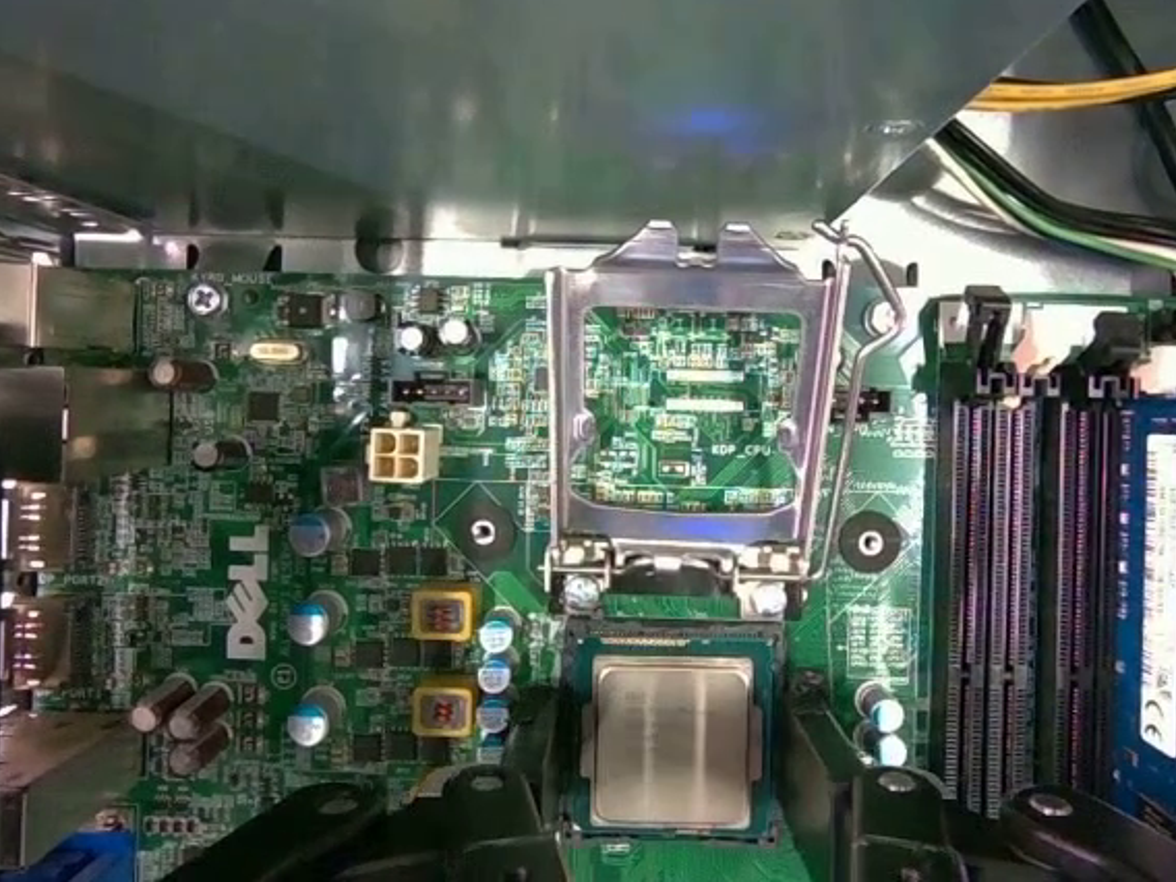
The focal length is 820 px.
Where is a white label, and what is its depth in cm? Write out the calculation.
Pixel: (1160, 624)
Edge pixels: (1159, 750), (1166, 435)
Span in pixels = sqrt((1166 - 1159)^2 + (750 - 435)^2) = 315 px
True span ≈ 5.3 cm
Distance = focal length * true span / span in pixels = 820 * 5.3 / 315 = 13.8 cm
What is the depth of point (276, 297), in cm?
16.2
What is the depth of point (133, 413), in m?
0.151
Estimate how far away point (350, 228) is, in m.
0.161
